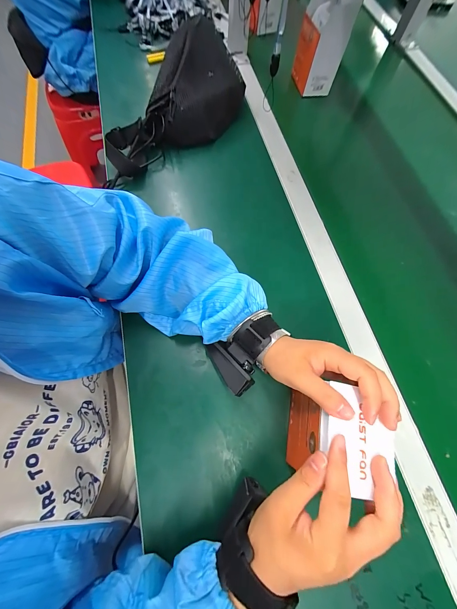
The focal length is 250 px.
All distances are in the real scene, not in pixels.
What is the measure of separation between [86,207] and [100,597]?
34.0 cm

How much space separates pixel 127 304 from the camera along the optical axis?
0.297m

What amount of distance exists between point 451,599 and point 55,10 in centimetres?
141.9

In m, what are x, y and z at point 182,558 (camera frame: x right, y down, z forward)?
(-0.041, 0.228, 0.224)

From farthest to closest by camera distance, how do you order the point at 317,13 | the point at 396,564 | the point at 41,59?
1. the point at 41,59
2. the point at 317,13
3. the point at 396,564

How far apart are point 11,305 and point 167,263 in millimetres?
140

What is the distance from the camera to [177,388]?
32.3cm

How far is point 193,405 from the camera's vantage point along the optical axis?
317 millimetres

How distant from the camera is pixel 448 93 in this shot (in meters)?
0.576

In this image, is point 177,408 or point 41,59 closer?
point 177,408

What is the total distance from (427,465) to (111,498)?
1.320 feet

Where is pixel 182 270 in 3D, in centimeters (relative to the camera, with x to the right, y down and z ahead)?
(-5.4, -4.0, 29.2)

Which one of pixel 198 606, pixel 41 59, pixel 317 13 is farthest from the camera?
pixel 41 59

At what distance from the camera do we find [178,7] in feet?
2.114

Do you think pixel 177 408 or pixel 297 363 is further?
pixel 177 408

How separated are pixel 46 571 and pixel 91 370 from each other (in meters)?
0.163

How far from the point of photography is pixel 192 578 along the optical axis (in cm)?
20.5

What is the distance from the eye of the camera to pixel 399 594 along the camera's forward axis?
0.838ft

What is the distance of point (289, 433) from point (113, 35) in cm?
95.3

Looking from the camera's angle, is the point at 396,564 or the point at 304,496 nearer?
the point at 304,496

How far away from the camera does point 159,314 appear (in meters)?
0.328

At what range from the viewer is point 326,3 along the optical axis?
0.442m

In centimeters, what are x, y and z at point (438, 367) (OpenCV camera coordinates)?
(42.9, 12.8, 51.2)
